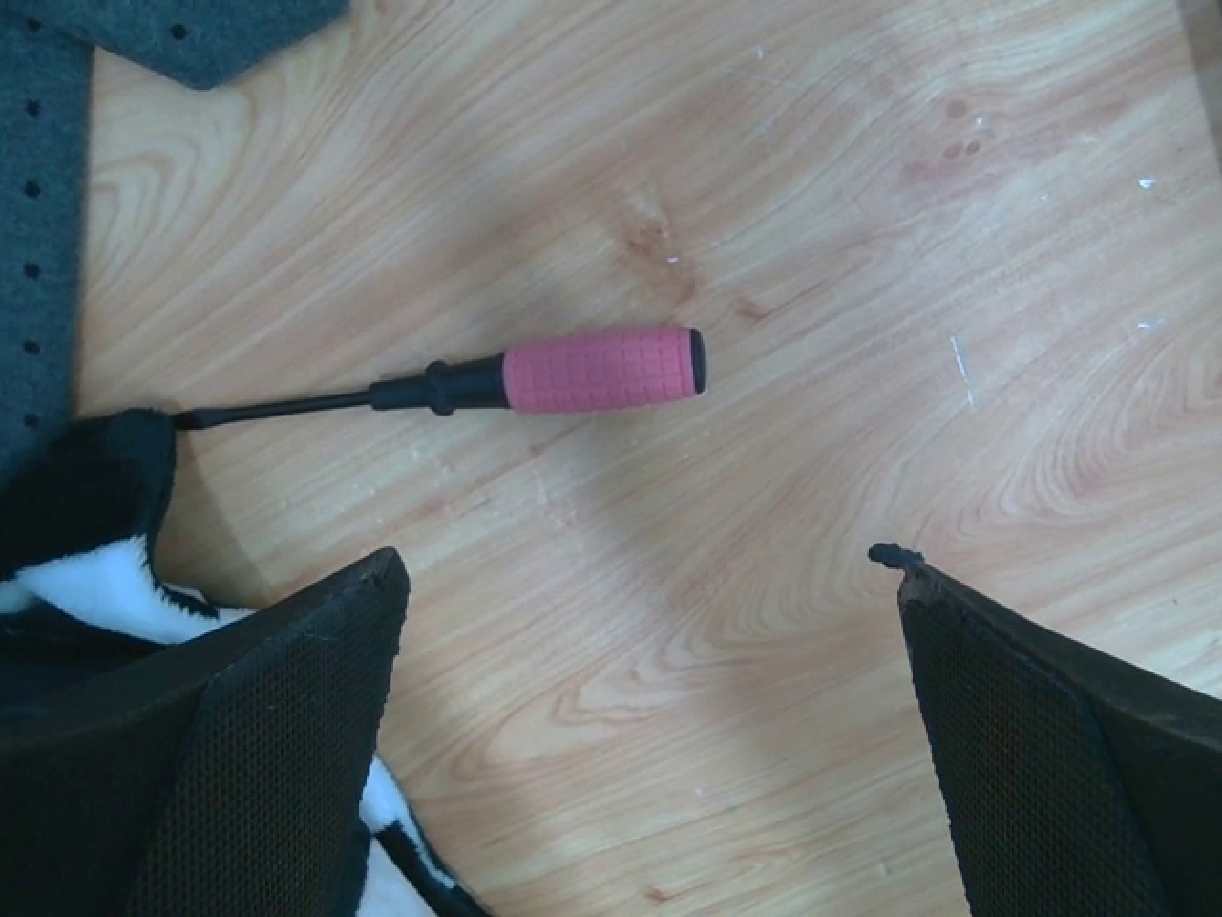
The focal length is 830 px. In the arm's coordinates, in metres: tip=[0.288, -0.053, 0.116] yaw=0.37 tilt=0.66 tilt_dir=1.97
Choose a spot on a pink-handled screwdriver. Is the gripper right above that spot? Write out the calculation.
Pink-handled screwdriver: pixel (606, 371)
Where the gripper would land: (661, 453)
Gap right in the image ≈ -0.015 m
Gap up in the image ≈ 0.027 m
Image right, in the arm's axes = (cos(yaw), sin(yaw)) = (cos(0.37), sin(0.37)) = (0.932, 0.362)
Image up, in the arm's axes = (-sin(yaw), cos(yaw)) = (-0.362, 0.932)
Move = gap right * image right + gap up * image up = -0.015 * (0.932, 0.362) + 0.027 * (-0.362, 0.932) = (-0.024, 0.020) m
New position = tip + move = (0.288, -0.053) + (-0.024, 0.020) = (0.264, -0.033) m
Length of the move = sqrt((-0.024)^2 + 0.020^2) = 0.031 m
Lined up (within 0.02 m)? 0.031 >= 0.02, so no
